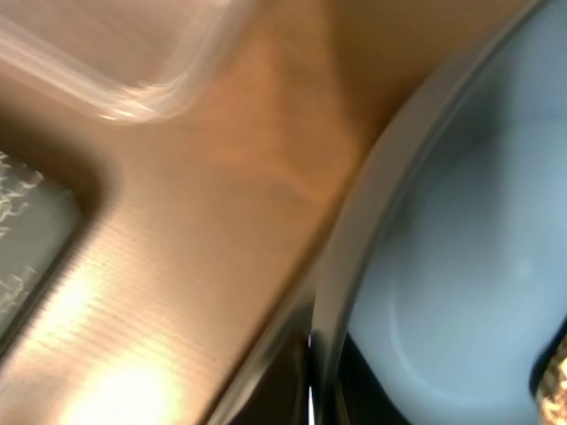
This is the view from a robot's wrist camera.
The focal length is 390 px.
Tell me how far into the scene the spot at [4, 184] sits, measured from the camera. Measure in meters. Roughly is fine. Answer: 0.24
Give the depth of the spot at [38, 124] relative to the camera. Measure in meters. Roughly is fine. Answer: 0.24
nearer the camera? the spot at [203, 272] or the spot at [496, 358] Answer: spot at [496, 358]
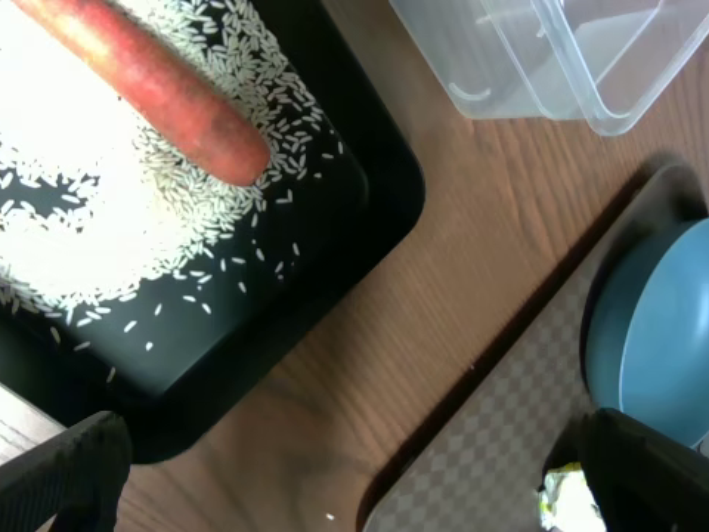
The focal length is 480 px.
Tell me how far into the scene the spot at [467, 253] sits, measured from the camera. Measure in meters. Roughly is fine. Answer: 0.31
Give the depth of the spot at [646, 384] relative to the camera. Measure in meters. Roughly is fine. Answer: 0.43
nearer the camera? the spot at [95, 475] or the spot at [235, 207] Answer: spot at [95, 475]
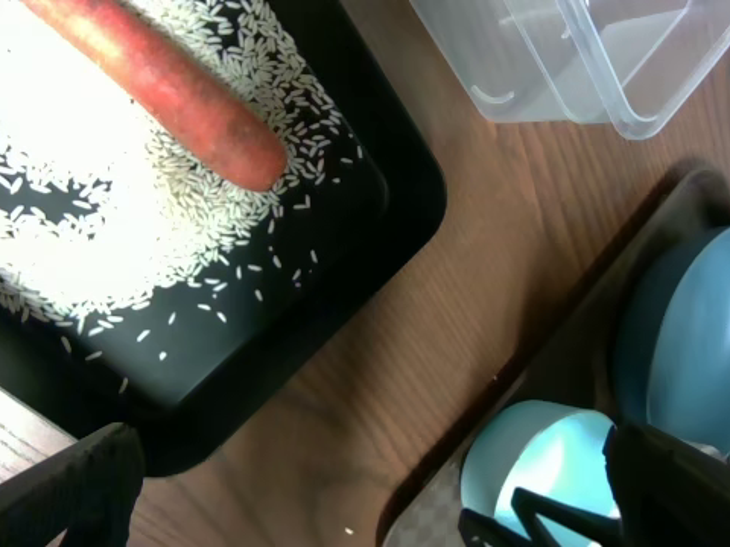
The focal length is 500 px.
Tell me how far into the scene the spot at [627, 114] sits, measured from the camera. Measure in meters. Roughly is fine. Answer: 0.20
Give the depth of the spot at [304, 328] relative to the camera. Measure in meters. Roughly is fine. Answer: 0.24
